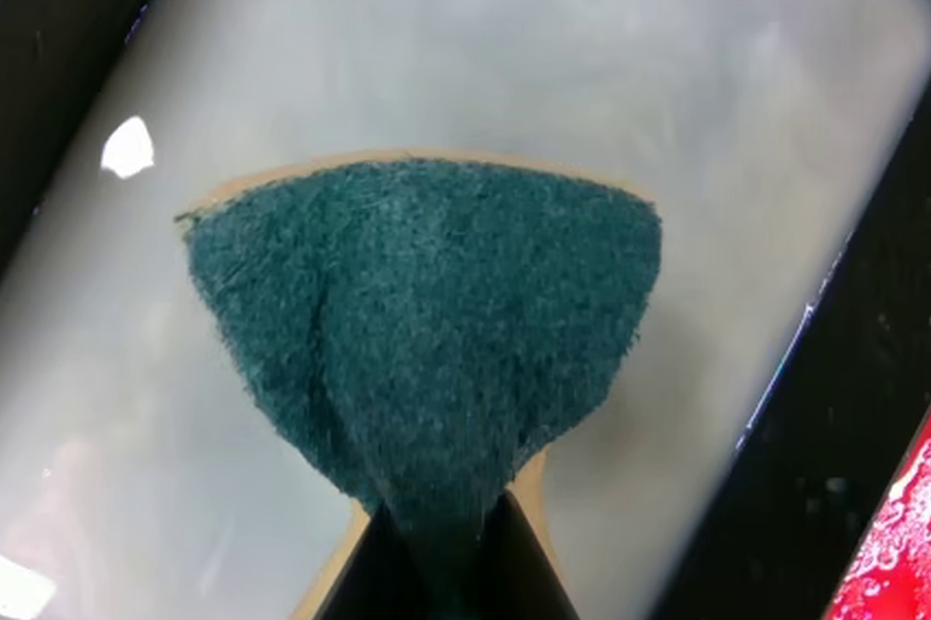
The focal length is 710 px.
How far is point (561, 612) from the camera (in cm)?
6.4
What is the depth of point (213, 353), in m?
0.158
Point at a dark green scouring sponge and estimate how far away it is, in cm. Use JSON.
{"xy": [423, 285], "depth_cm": 8.1}
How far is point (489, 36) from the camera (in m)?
0.163
